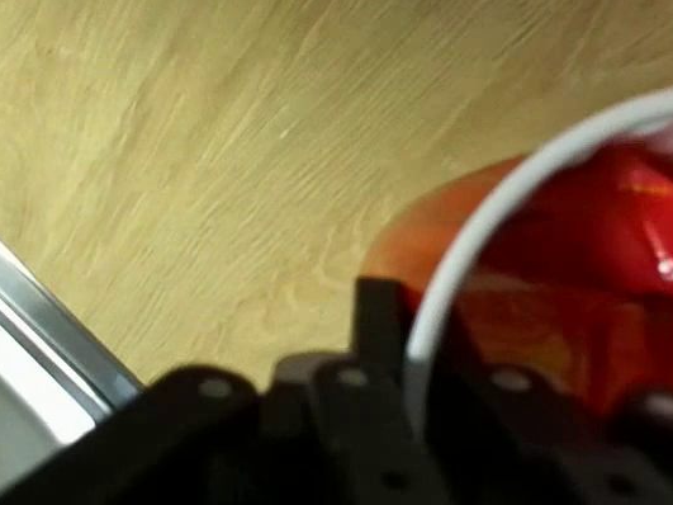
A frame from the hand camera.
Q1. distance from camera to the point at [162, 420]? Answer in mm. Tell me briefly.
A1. The camera is 113 millimetres from the point at [162, 420].

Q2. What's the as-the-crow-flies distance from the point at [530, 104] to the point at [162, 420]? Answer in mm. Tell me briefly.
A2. Straight line: 258 millimetres.

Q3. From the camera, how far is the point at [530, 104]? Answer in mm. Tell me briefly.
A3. About 344 millimetres from the camera.

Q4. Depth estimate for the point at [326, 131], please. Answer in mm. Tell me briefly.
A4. Maybe 394 millimetres.

